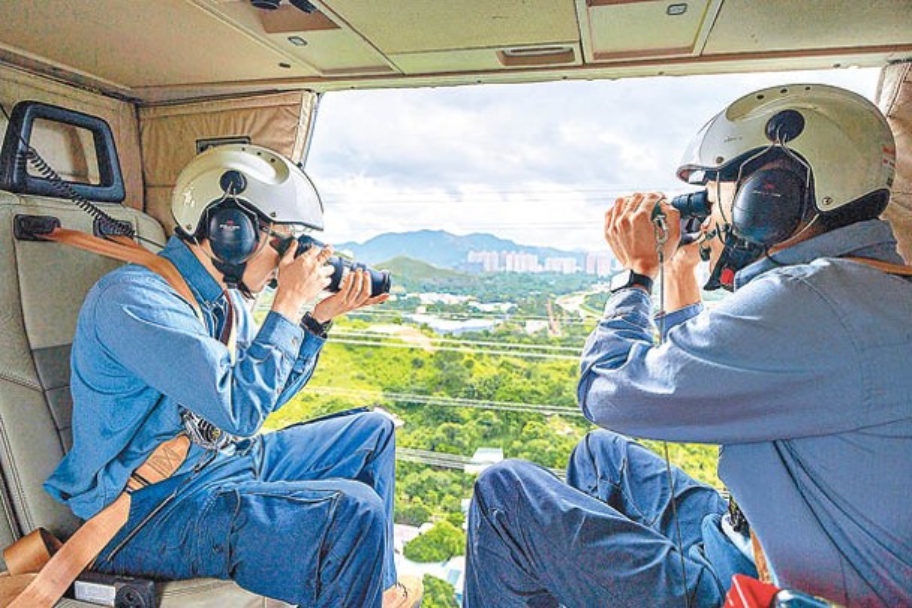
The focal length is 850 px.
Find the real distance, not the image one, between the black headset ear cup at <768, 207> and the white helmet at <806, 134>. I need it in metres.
Straight line: 0.104 m.
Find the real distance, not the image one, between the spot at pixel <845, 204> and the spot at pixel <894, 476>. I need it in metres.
Straight line: 0.347 m.
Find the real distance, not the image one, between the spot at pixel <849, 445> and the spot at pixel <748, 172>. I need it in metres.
Straight line: 0.380 m.
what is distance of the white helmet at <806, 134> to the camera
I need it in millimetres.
The depth is 1088 mm.
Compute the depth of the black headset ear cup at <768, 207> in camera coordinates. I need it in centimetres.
Roughly 109.4 cm from the viewpoint.
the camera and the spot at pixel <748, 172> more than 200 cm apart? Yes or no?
no
